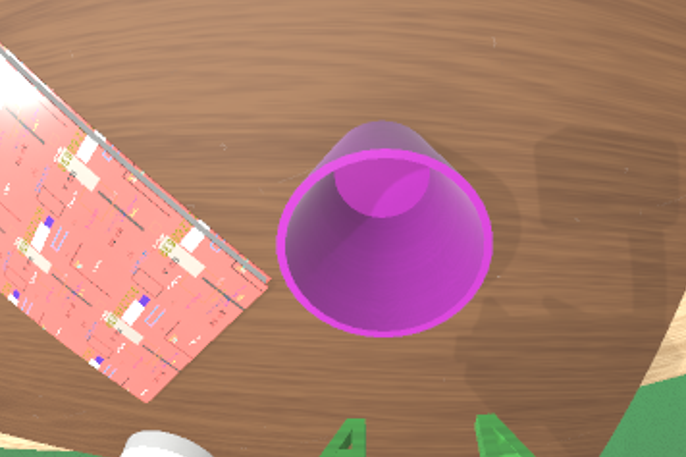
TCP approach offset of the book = 142 mm
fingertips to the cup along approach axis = 130 mm
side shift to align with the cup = 5 mm left
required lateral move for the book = left
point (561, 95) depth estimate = 201 mm
